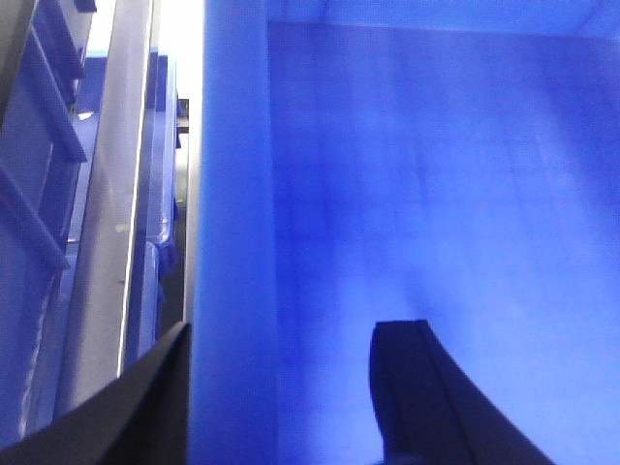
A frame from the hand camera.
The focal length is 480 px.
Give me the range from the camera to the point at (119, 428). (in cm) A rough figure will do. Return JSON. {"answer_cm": 7}
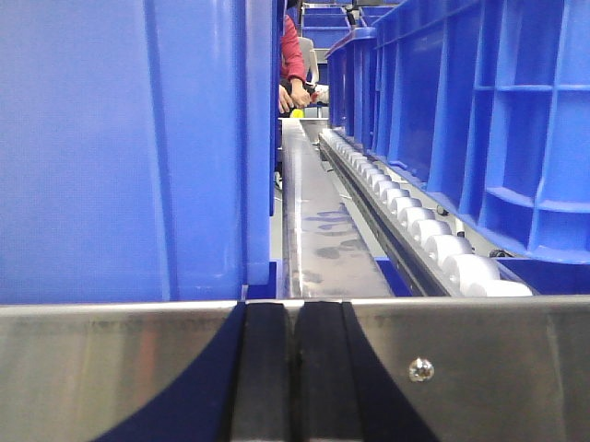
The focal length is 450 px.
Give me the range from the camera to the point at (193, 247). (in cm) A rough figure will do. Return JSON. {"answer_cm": 20}
